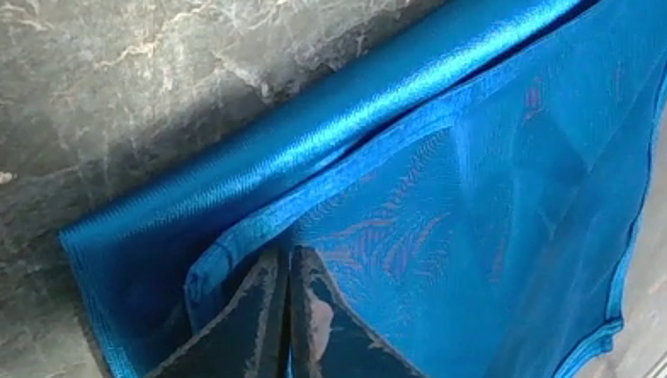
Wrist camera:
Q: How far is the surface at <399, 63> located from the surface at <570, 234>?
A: 14.9 cm or so.
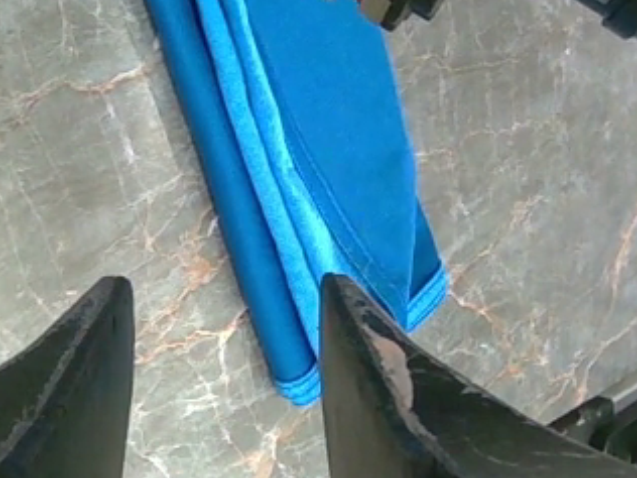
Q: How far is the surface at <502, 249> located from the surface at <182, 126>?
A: 19.8 cm or so.
